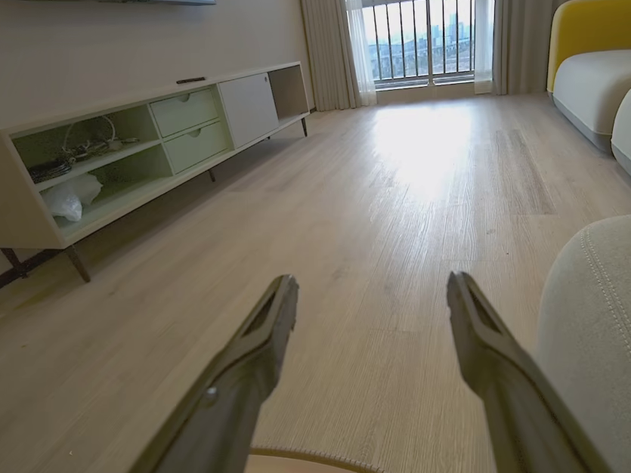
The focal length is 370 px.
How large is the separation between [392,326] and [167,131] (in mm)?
1226

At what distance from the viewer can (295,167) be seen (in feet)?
6.940

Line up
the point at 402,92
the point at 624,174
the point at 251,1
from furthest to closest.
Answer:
the point at 402,92 > the point at 251,1 > the point at 624,174

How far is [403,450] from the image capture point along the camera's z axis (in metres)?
0.587

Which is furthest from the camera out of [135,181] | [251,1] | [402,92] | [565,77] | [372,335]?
[402,92]

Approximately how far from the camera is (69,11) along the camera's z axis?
1.532 m

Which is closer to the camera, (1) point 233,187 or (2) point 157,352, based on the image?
(2) point 157,352

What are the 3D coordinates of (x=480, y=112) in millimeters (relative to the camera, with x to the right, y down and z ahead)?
(1202, -909, 2591)

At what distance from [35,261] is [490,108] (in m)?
2.833

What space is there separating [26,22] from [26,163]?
523 millimetres

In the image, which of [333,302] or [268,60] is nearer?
[333,302]

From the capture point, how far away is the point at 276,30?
3017 mm

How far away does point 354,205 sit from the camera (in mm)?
1490

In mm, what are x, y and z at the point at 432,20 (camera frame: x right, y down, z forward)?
(1051, -1960, 3217)

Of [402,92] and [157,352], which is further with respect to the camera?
[402,92]

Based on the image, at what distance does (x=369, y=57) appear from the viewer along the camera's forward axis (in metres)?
3.548

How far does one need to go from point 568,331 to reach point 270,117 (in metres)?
2.090

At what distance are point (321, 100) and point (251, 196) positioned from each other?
2.257 meters

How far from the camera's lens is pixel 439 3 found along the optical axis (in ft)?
10.284

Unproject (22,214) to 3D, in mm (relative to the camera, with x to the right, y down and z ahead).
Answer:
(-851, -66, 1203)

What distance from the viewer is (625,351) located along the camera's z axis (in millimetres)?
272

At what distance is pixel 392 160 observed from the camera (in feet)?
6.363

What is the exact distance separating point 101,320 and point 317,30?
3190mm
